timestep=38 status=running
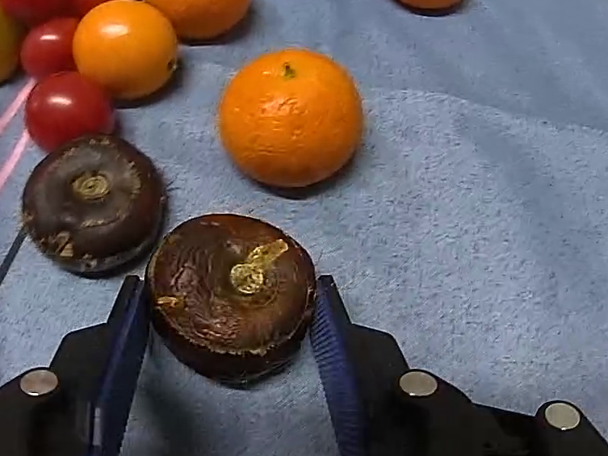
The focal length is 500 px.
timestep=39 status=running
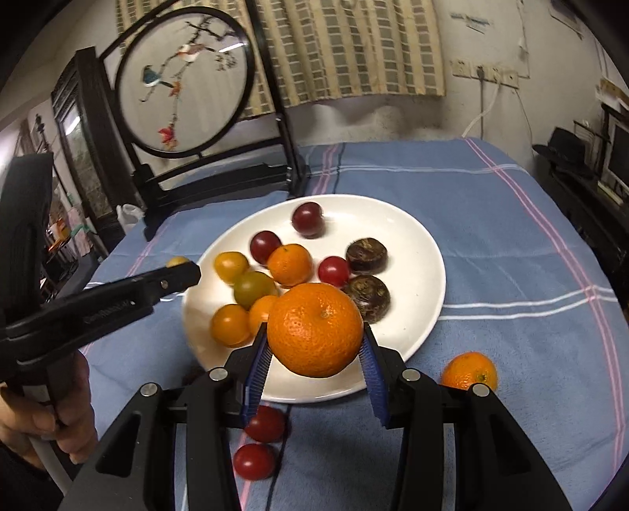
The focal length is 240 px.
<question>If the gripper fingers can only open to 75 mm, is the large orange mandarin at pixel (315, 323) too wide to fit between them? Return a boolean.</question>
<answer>False</answer>
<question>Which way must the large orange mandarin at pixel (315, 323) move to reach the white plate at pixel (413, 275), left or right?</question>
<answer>right</answer>
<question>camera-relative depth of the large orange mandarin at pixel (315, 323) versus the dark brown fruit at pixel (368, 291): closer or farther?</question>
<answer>closer</answer>
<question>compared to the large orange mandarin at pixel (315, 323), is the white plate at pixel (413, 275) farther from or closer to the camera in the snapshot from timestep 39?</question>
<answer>farther</answer>
